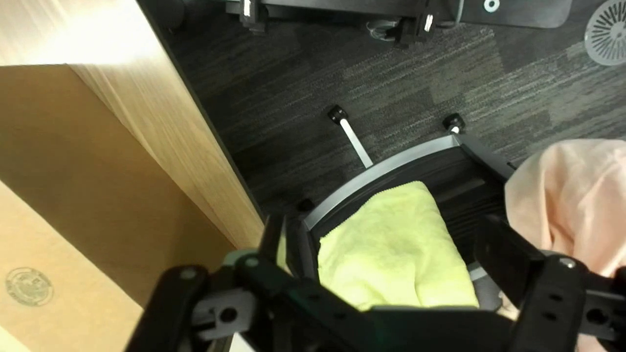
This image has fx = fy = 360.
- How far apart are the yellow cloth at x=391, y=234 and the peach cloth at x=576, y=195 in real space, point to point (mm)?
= 163
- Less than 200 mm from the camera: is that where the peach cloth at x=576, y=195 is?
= no
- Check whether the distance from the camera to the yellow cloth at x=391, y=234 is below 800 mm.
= yes
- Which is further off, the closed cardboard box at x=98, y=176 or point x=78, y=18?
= point x=78, y=18
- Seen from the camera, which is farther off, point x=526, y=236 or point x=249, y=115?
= point x=249, y=115
